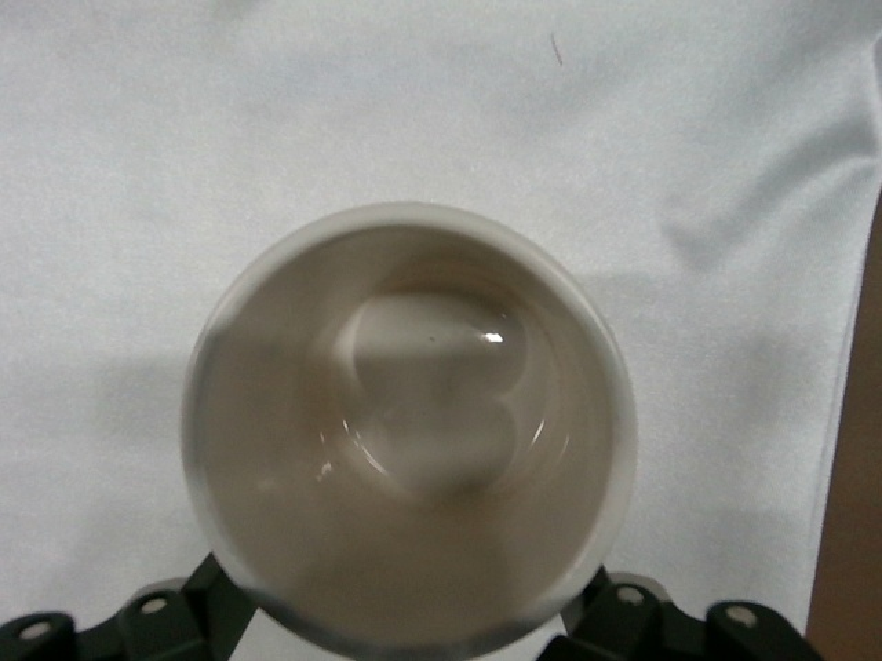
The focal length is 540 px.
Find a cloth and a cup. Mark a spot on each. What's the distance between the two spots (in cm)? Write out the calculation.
Cloth: pixel (681, 148), depth ~ 17.9 cm
Cup: pixel (408, 430), depth ~ 18.0 cm
Gap in the image plane ~ 13.2 cm
Depth gap = 18.0 - 17.9 = 0.1 cm
Straight-line distance = sqrt(gap in the image plane**2 + depth gap**2) = sqrt(13.2**2 + 0.1**2) = 13.2 cm
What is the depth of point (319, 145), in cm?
19.7
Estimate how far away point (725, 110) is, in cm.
17.5
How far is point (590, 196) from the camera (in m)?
0.184
